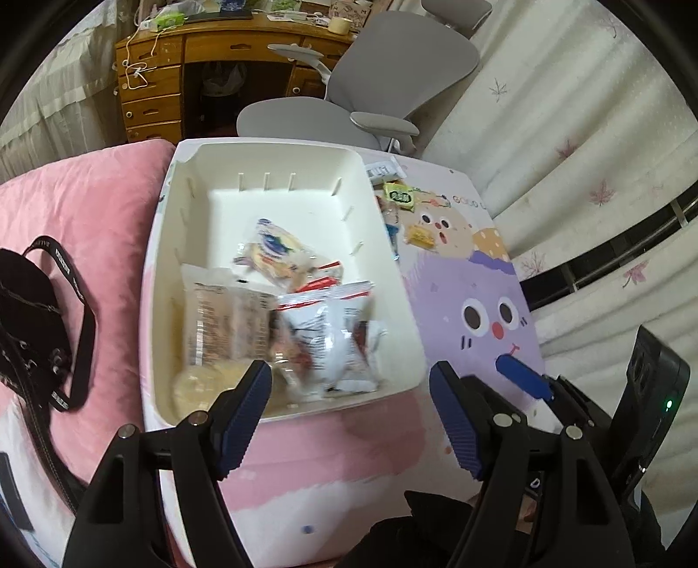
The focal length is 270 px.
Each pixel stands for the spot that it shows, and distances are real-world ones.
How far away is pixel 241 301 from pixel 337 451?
0.195 meters

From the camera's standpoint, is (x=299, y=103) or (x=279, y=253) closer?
(x=279, y=253)

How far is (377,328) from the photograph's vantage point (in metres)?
0.312

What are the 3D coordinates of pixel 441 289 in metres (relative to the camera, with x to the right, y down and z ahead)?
(0.148, -0.010, 0.408)

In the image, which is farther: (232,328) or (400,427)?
(400,427)

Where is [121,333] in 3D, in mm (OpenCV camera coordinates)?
(-399, 65, 347)

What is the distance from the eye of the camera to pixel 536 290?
1.653ft

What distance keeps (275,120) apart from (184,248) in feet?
2.264

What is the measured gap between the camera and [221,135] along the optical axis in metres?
1.255

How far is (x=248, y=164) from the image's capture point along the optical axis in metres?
0.318

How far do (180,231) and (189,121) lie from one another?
4.118ft

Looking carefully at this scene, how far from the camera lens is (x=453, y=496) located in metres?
0.283

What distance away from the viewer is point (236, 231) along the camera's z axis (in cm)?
33.0

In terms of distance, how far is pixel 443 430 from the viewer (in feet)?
1.043

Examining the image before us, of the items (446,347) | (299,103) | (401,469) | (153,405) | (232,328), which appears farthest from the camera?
(299,103)

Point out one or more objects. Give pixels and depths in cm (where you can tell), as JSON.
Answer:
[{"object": "grey office chair", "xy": [393, 74], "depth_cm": 63.3}, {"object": "black shoulder bag", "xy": [31, 332]}, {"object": "blue-printed pastry wrapper", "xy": [275, 249], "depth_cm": 29.2}, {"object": "pale snack bag", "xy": [199, 385], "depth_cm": 17.8}, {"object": "white bin", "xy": [395, 271], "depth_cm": 27.7}, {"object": "long clear packet", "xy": [227, 323]}]

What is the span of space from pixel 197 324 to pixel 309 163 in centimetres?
26.4

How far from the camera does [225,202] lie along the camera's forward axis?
0.340m
